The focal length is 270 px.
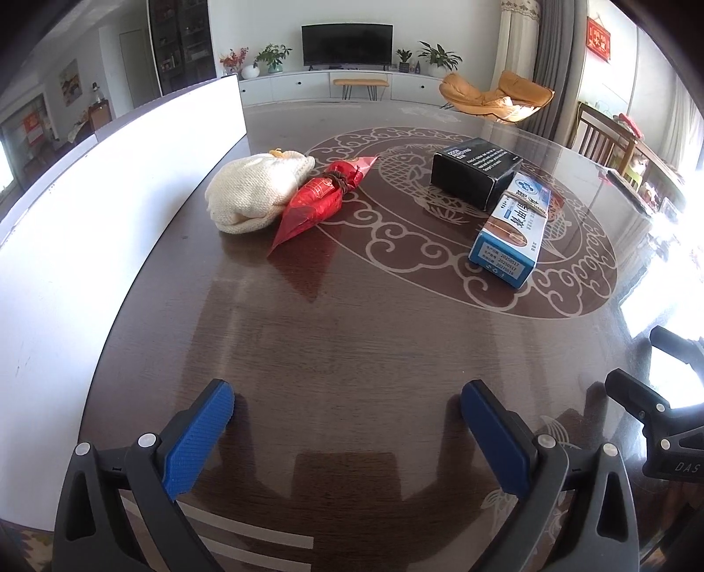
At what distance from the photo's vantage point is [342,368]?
121 millimetres

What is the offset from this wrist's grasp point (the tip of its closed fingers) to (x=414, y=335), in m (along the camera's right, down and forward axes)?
(0.035, -0.020, 0.001)

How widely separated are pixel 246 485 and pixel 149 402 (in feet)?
0.221

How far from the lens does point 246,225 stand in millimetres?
165

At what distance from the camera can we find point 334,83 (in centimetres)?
186.2

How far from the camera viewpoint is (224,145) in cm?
26.6

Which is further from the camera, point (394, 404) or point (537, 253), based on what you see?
point (537, 253)

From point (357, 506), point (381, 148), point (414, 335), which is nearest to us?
point (357, 506)

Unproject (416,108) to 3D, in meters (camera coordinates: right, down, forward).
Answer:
(0.142, -0.389, 0.416)

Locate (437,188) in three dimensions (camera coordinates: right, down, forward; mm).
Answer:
(82, -104, 214)

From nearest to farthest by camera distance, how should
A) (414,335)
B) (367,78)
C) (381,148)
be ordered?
(414,335), (381,148), (367,78)

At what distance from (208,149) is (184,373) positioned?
0.245 metres

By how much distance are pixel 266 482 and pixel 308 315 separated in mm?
83

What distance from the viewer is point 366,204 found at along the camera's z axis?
0.645ft

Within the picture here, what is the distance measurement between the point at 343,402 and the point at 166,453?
7.5 cm

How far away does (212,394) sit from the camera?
3.65 inches

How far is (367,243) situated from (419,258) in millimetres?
35

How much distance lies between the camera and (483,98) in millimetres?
1288

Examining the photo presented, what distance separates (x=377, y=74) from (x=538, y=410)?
285.4 cm

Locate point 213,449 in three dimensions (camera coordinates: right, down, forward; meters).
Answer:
(-0.058, 0.063, 0.097)

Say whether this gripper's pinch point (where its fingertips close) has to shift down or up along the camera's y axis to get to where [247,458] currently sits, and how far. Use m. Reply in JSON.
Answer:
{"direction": "down", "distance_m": 0.030}

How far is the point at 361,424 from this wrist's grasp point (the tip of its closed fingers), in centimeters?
2.9

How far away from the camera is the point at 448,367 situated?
0.121m

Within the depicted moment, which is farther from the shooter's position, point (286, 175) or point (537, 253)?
point (286, 175)

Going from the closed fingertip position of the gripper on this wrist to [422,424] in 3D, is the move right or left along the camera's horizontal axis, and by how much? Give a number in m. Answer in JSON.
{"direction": "right", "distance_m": 0.033}

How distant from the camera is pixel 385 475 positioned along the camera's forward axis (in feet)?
0.306

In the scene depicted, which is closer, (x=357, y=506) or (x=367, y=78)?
(x=357, y=506)
